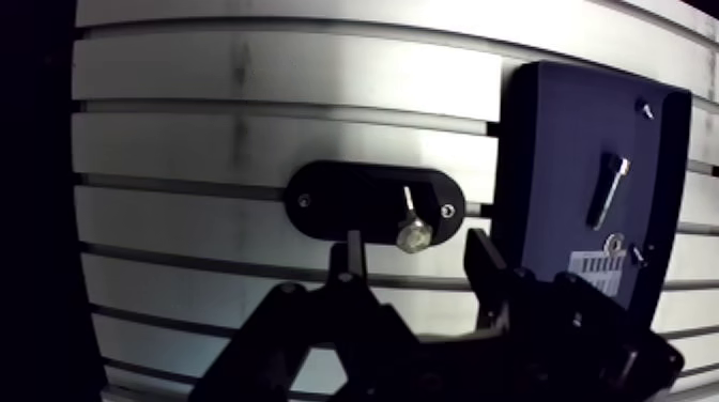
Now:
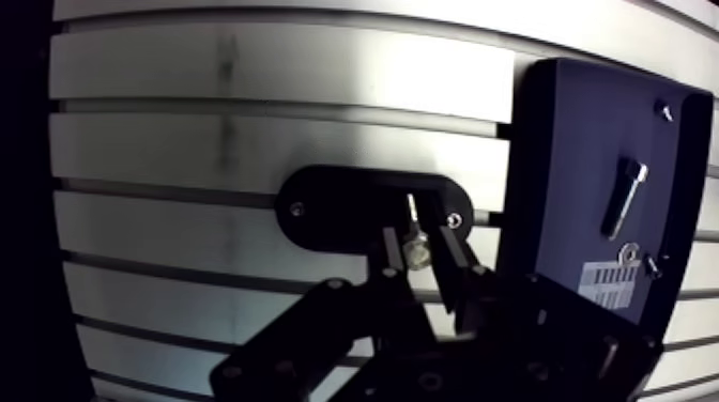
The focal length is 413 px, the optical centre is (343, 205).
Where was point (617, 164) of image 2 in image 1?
[600, 158]
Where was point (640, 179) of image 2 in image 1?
[622, 172]
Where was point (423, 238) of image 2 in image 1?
[419, 224]
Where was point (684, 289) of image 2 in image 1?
[669, 279]
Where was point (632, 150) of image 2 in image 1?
[615, 145]
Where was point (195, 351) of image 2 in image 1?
[202, 336]
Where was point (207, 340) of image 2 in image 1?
[218, 326]
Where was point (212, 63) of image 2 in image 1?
[226, 68]
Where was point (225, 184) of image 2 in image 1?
[237, 178]
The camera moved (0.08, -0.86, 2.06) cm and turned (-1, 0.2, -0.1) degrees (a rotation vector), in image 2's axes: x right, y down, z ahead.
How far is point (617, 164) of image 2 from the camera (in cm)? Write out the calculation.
Match in image 1: (600, 158)
Lens distortion: too large to triangulate
Depth ~ 20.5 cm
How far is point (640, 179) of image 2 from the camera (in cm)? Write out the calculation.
Match in image 1: (622, 172)
Lens distortion: too large to triangulate
Depth ~ 19.3 cm
